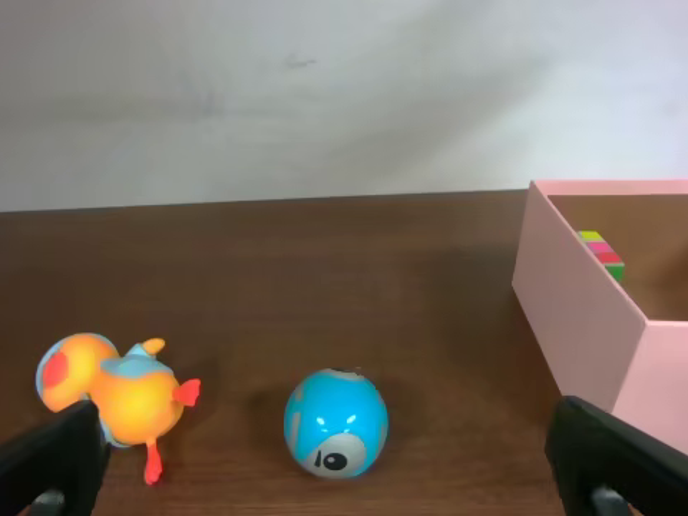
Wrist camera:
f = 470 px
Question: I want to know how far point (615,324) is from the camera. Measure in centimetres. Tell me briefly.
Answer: From the viewpoint of this photo, point (615,324) is 24.3 cm away.

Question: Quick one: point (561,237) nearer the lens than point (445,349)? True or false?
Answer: true

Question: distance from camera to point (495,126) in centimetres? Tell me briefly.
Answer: The range from the camera to point (495,126) is 58.2 cm.

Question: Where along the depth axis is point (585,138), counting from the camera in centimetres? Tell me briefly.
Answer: The camera is separated from point (585,138) by 59.3 cm.

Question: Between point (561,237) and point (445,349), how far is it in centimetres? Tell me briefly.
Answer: In the real scene, point (445,349) and point (561,237) are separated by 11.9 cm, point to point.

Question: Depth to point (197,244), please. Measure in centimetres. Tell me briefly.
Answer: The distance from the camera to point (197,244) is 52.4 cm.

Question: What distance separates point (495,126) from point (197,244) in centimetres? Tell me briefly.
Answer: Measured point to point, point (495,126) and point (197,244) are 38.8 cm apart.

